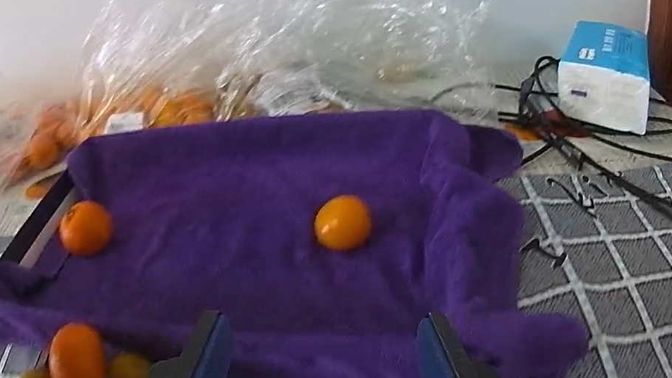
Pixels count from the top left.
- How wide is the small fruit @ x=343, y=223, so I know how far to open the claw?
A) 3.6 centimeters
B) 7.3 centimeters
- A
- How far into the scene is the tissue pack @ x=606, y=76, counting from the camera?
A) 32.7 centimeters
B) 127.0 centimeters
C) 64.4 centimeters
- A
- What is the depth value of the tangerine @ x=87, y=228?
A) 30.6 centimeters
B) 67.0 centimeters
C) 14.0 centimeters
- A
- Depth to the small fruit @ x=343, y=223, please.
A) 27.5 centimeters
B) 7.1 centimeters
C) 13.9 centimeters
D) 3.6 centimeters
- A
